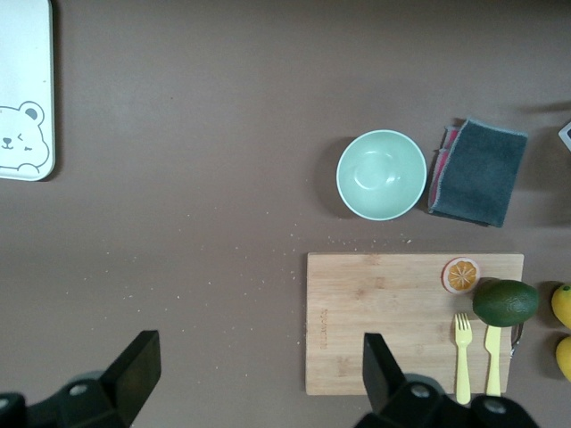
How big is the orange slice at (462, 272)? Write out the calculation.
Actual span ≈ 5.7 cm
Opposite edges: (452, 292), (469, 259)
Apparent span = √((469 - 452)² + (292 - 259)²) = 37 px
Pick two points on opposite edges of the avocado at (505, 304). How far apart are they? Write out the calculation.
Actual span ≈ 6.4 cm
Opposite edges: (505, 280), (505, 326)
Apparent span = 326 - 280 = 46 px
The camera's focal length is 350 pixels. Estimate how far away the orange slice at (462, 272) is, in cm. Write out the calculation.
Depth = focal length · actual span / apparent span = 350 · 5.7 / 37 = 53.9 cm
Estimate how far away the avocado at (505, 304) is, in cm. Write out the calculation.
Depth = focal length · actual span / apparent span = 350 · 6.4 / 46 = 48.7 cm
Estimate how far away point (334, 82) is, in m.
0.484
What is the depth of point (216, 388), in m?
0.568
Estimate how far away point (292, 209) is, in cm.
51.5
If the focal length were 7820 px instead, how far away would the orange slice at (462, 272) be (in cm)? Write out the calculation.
Depth = focal length · actual span / apparent span = 7820 · 5.7 / 37 = 1204.7 cm
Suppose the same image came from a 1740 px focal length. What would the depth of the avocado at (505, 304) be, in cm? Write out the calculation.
Depth = focal length · actual span / apparent span = 1740 · 6.4 / 46 = 242.1 cm
